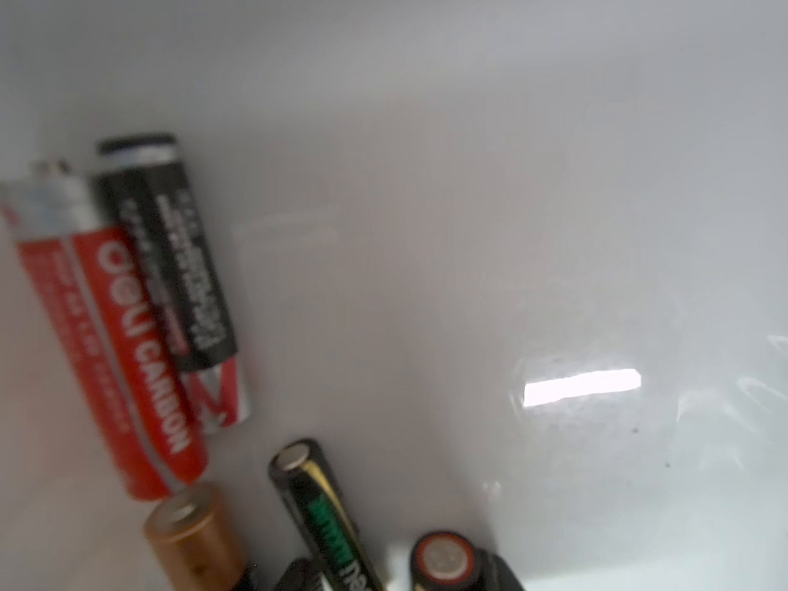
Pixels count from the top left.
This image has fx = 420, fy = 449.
left/right shift for the black-and-gold battery at (188, 526) - left by 3.9 centimetres
claw alignment to the red battery at (71, 238) - left by 4.5 centimetres and up by 7.4 centimetres
the black-and-gold battery at (188, 526) vertical displacement from fingertip boresight, wrist camera - up by 2.5 centimetres
